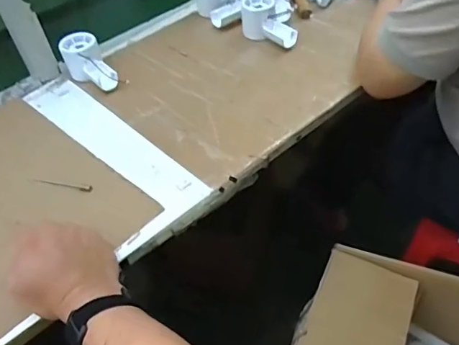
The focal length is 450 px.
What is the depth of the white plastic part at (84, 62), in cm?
72.8
